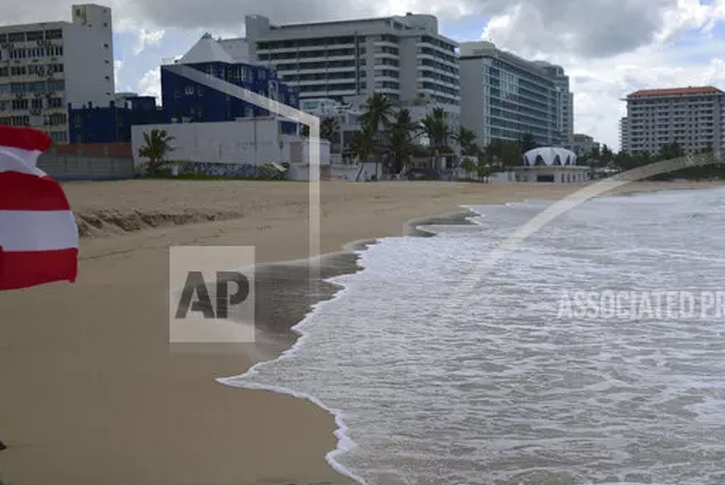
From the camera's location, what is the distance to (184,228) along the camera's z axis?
24.9m

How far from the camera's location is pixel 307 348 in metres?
9.40

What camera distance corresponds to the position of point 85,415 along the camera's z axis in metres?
6.67

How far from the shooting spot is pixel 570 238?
88.3 ft

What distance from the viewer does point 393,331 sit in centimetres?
1033

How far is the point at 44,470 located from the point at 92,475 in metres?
0.31

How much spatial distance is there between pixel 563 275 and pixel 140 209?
1597 centimetres

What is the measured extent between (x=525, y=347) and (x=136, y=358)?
164 inches

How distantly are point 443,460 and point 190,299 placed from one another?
7.63 metres

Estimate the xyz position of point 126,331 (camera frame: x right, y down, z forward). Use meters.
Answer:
(-2.69, 1.04, 10.03)

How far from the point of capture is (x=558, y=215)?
142ft

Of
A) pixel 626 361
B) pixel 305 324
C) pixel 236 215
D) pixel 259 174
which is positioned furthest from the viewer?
pixel 259 174

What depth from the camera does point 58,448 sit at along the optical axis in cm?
582

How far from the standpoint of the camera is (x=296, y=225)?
91.7 feet

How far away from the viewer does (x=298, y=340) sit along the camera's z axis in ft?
32.4

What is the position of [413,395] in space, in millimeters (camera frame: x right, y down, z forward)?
(459, 1356, 7342)

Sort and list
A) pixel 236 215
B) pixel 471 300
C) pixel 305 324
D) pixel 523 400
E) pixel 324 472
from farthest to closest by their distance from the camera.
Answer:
pixel 236 215, pixel 471 300, pixel 305 324, pixel 523 400, pixel 324 472

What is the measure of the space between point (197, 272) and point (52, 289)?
11.4ft

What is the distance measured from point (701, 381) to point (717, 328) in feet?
9.50

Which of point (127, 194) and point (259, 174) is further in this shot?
point (259, 174)

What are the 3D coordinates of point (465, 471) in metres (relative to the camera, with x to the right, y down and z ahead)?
(0.68, 1.51, 5.40)

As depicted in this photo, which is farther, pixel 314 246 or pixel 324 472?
pixel 314 246

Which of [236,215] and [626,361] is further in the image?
[236,215]
